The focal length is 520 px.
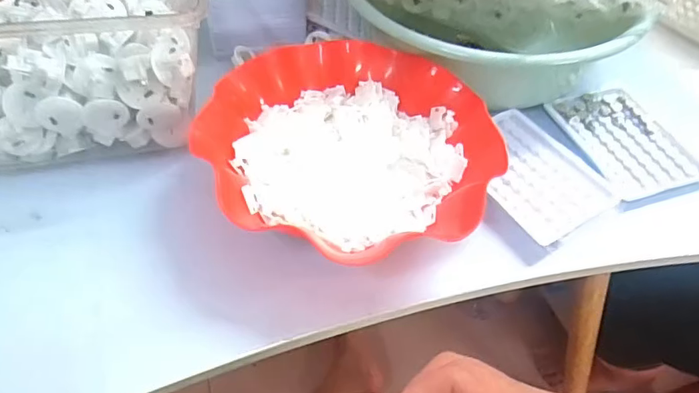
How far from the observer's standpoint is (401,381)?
1096 mm

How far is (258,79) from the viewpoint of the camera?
1.473 feet

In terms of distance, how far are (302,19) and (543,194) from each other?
0.986 feet

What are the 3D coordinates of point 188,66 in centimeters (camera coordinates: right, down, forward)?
(-12.0, -9.7, 38.6)

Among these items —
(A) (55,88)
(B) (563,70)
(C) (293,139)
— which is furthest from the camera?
(B) (563,70)

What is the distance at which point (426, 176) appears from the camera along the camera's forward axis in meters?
0.42

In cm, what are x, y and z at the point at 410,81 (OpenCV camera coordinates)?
(5.5, -10.3, 46.7)

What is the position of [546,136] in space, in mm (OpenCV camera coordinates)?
(180, -55, 477)

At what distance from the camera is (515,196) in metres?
0.43

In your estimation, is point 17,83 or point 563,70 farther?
point 563,70

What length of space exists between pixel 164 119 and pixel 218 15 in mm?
155

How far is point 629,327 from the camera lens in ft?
2.40

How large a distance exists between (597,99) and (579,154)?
0.289ft

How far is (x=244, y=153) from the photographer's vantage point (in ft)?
1.34

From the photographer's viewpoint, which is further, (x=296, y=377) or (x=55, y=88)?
(x=296, y=377)

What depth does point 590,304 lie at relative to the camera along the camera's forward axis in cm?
68.8

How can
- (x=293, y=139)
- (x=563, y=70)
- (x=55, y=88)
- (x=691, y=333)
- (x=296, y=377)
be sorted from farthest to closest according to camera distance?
(x=296, y=377) → (x=691, y=333) → (x=563, y=70) → (x=293, y=139) → (x=55, y=88)

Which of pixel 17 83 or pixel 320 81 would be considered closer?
pixel 17 83

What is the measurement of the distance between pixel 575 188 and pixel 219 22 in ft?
1.21

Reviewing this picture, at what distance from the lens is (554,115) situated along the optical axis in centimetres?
49.8

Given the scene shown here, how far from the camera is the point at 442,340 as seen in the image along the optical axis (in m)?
1.08

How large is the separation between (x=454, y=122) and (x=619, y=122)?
0.18 metres
